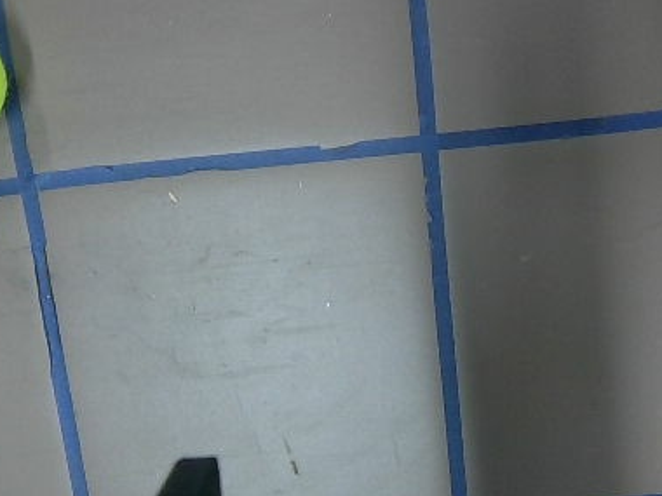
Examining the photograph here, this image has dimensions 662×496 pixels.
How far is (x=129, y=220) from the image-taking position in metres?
0.50

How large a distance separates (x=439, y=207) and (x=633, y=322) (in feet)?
0.45

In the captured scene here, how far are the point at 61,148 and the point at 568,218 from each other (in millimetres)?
300

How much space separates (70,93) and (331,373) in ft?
0.74

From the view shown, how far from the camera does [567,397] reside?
48.9 centimetres

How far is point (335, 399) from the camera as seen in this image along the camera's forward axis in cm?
50.4

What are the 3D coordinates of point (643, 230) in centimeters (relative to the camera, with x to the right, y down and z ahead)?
(18.5, -1.1, 46.8)

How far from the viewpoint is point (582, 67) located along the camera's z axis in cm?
45.8

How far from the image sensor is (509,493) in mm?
502

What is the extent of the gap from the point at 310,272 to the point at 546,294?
0.14 m

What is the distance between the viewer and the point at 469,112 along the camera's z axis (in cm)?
46.8

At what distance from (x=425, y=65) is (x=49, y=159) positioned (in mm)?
227

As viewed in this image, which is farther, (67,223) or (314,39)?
(67,223)

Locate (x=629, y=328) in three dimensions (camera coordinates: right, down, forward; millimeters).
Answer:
(181, 48, 478)

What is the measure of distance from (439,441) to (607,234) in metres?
0.16

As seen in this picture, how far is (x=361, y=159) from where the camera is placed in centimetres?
47.9

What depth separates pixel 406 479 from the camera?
507mm

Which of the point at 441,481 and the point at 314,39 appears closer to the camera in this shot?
the point at 314,39

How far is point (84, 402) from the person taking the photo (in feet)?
1.71

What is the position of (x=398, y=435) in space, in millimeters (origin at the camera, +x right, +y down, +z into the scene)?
(42, 117, 503)
